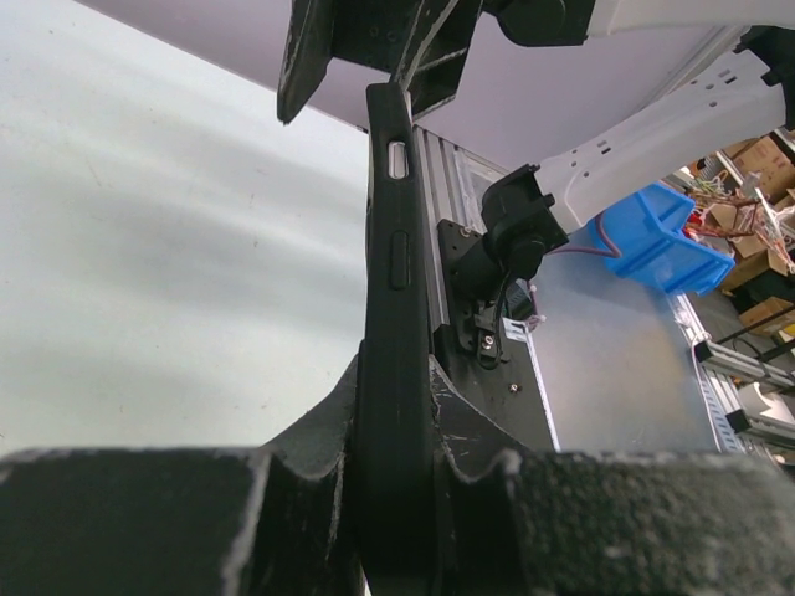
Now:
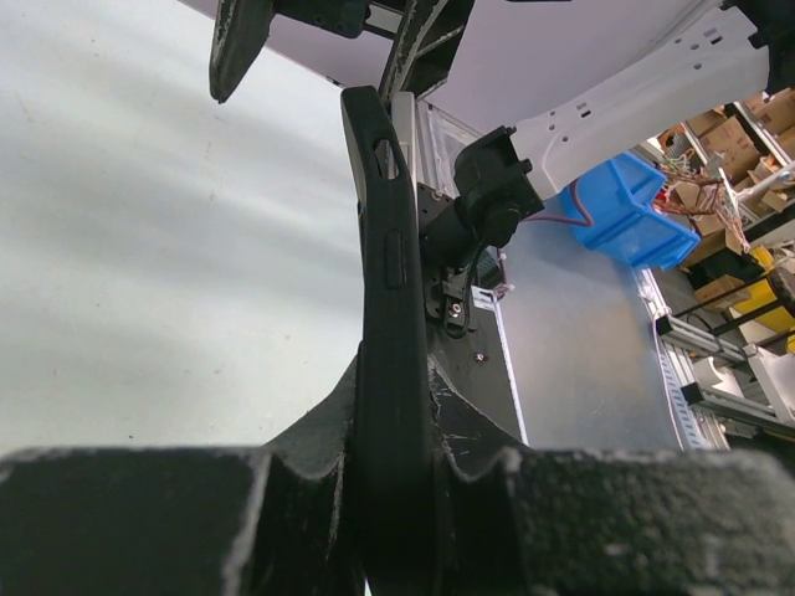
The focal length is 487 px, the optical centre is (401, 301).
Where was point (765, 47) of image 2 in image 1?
[779, 85]
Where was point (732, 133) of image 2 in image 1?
[767, 152]
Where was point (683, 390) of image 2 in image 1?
[729, 417]
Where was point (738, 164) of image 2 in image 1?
[776, 183]
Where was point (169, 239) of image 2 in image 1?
[218, 283]
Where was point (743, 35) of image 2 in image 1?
[756, 74]
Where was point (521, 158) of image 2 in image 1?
[544, 193]
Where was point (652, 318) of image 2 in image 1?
[691, 344]
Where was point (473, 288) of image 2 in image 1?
[505, 320]
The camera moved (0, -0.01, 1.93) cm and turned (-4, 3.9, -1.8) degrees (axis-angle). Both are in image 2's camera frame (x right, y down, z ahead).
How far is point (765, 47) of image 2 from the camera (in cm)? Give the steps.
Same point in image 1: (779, 85)
Lens distortion: small
With the camera's turn undone = (779, 85) rotated by (4, -3.9, 1.8) degrees = (746, 66)
Disparity in x = 746 - 765 = -19 px
Pixels from centre = 746 - 401 = 345 px
Depth = (focal length * move right - pixels from centre * move ahead) / disparity = (487 * 0 - 345 * 1.93) / (-19) = (0 - 665.85) / (-19) = -665.85 / (-19) = 35.0 cm
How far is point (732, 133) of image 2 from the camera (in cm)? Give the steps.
Same point in image 1: (767, 152)
Lens distortion: small
With the camera's turn undone = (767, 152) rotated by (4, -3.9, 1.8) degrees = (730, 133)
Disparity in x = 730 - 732 = -2 px, too small to triangulate
Estimated depth ≈ 411.8 cm
